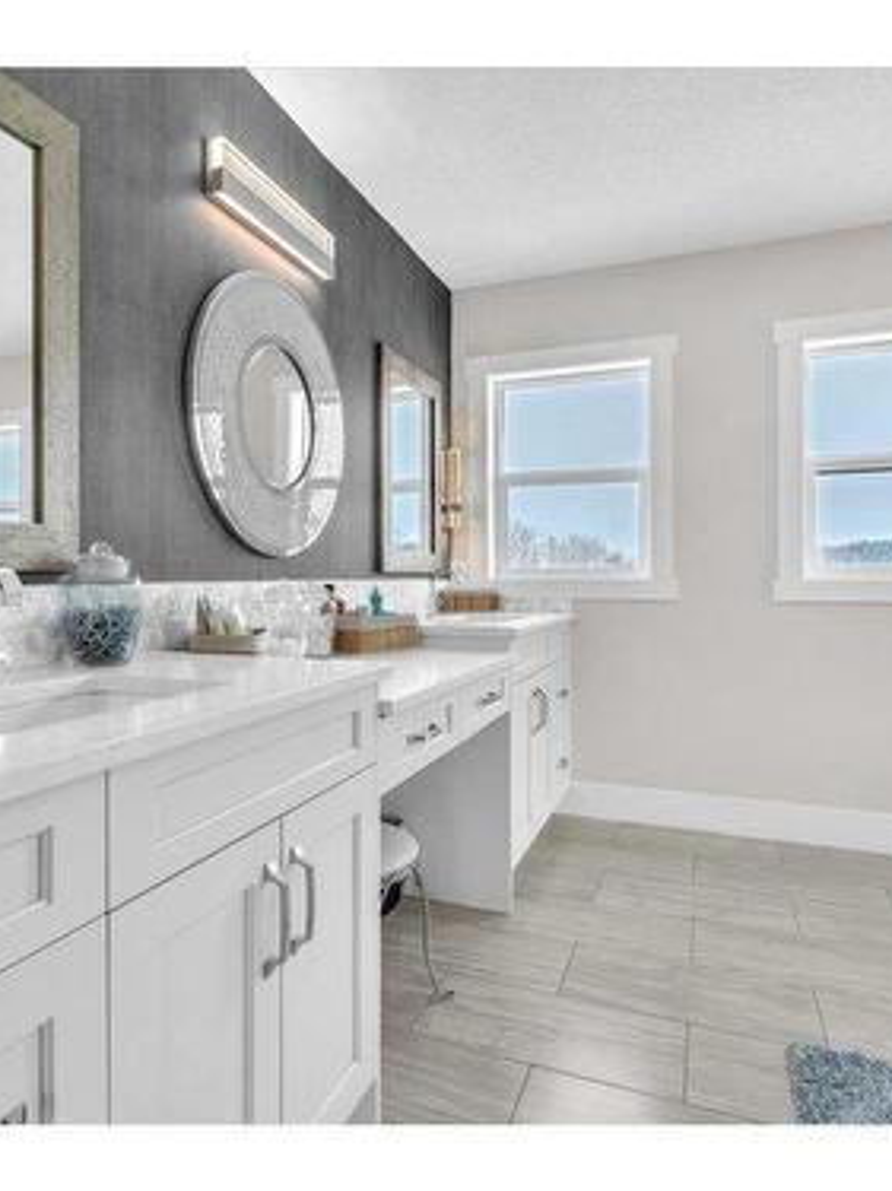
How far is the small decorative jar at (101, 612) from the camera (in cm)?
148.9
